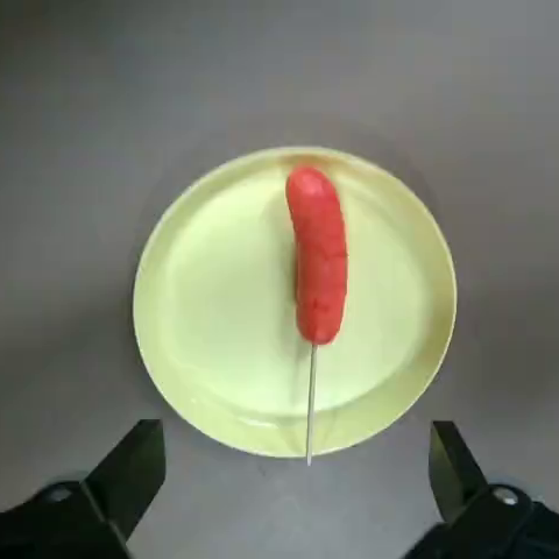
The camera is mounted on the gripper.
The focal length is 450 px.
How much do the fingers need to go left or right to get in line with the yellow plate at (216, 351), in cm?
5.8 centimeters left

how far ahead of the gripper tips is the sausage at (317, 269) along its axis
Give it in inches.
3.6 inches

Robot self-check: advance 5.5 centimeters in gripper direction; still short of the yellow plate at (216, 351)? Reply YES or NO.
YES

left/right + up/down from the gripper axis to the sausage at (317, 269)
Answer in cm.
0.3 centimeters right / 4.8 centimeters up

